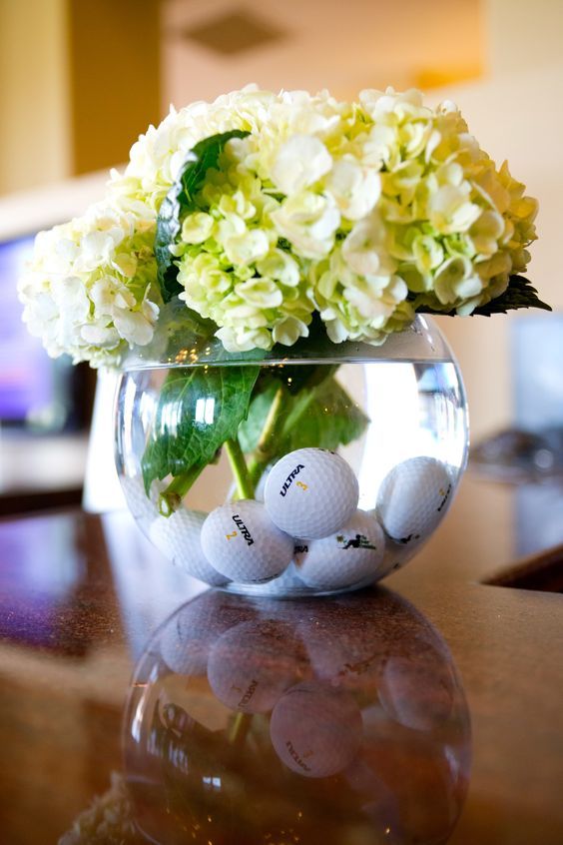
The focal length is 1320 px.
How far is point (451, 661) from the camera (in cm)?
54.5
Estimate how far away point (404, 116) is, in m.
0.553
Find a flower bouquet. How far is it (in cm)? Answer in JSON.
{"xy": [286, 326], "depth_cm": 56.7}
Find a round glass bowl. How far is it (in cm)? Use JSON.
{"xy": [289, 455], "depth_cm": 59.6}
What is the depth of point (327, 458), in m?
0.592
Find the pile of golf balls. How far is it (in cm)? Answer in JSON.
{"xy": [308, 523], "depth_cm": 59.1}
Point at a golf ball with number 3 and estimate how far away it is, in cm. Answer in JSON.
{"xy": [310, 493], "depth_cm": 58.7}
